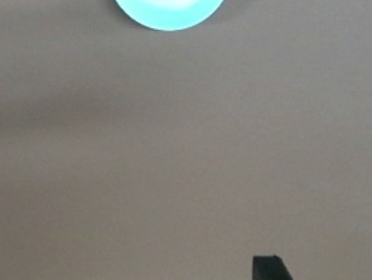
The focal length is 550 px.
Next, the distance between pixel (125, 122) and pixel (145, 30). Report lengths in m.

0.107 m

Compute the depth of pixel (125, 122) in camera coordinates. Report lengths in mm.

614 mm

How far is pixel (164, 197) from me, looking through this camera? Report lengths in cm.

65.3 cm

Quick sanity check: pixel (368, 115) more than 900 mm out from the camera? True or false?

false

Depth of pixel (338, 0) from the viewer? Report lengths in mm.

570 mm

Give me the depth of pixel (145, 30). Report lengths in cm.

57.4 cm

